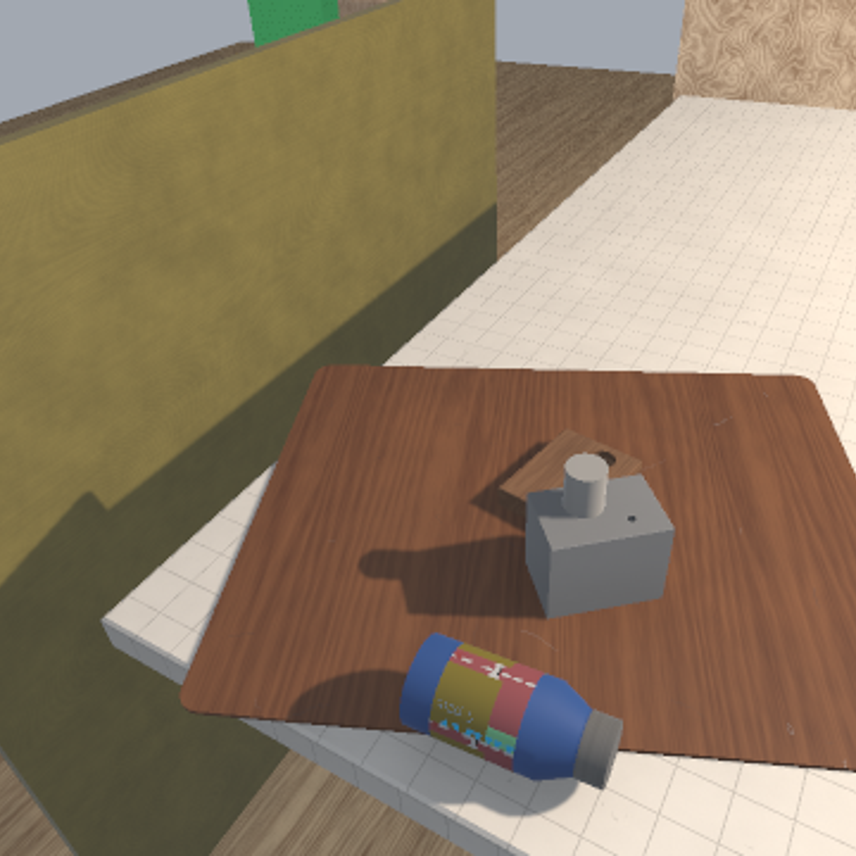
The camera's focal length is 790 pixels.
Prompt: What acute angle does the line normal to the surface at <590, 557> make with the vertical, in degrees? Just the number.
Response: 90

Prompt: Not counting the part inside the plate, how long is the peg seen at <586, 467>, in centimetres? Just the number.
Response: 2.6

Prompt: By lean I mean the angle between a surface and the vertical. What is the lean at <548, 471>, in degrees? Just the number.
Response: 90

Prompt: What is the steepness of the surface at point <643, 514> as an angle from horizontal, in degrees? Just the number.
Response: 1

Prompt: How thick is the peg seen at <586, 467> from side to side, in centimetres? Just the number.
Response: 2.2

